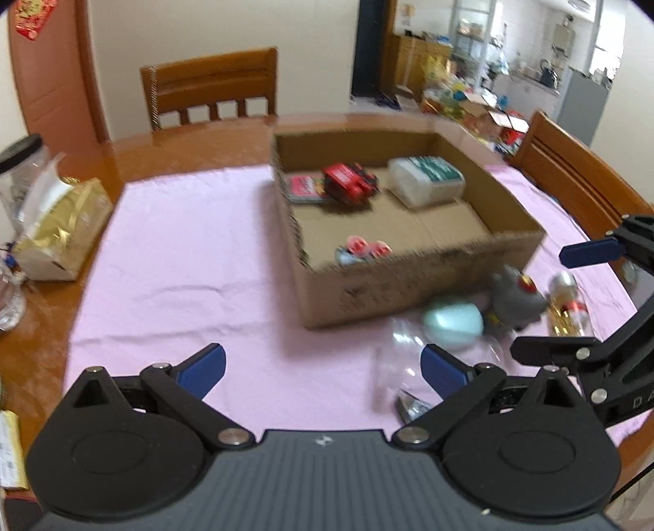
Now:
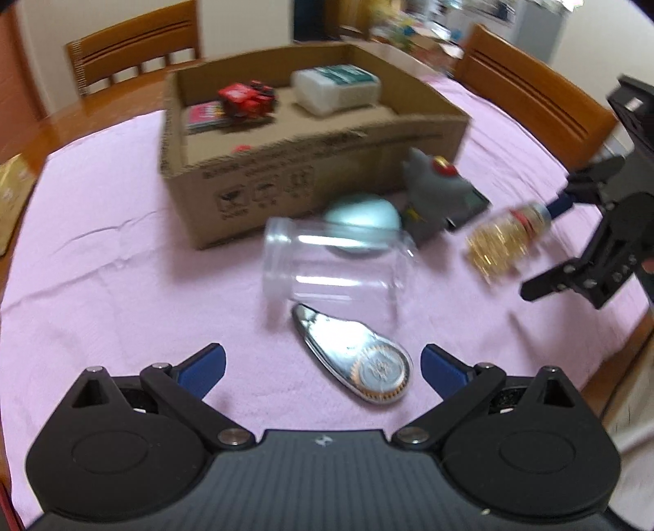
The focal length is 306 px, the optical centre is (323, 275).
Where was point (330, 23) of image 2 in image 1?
[385, 81]
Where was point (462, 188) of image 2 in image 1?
[539, 303]
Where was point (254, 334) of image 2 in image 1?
[363, 413]
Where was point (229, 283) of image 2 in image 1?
[339, 366]
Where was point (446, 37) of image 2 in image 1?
[494, 104]
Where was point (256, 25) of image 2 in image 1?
[318, 77]
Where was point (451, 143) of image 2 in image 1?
[527, 253]
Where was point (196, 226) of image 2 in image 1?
[317, 312]
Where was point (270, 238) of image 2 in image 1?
[397, 340]
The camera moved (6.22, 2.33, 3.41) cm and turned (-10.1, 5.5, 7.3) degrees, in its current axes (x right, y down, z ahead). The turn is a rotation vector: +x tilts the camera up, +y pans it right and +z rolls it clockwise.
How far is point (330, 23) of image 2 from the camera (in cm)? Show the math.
Match in image 1: (385, 81)
Lens distortion: too large to triangulate
Depth ≈ 284.2 cm
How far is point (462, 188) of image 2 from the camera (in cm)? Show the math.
Match in image 1: (539, 303)
Lens distortion: too large to triangulate
Depth ≈ 18.7 cm
